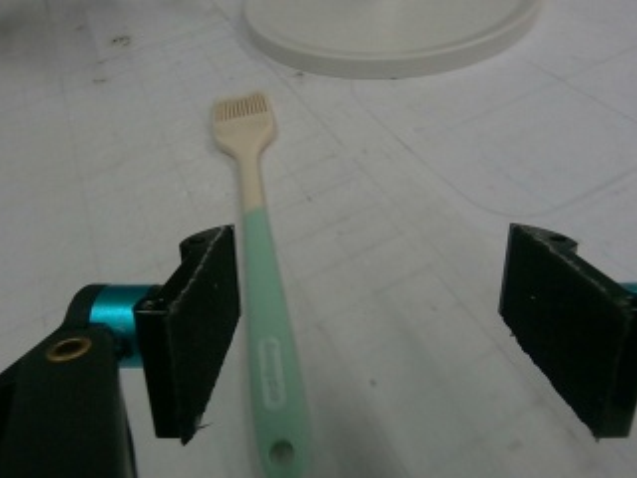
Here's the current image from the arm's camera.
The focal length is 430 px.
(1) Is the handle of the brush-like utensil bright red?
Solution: No, it is pale green.
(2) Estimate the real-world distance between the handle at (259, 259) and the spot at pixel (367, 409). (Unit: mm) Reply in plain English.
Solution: It comes to 70 mm.
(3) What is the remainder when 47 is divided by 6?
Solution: The remainder is 5.
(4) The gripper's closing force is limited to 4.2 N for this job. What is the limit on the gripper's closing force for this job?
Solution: 4.2 N
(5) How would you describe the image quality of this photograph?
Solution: The image is somewhat dim and grainy, with soft detail.
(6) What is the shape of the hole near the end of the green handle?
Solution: Round
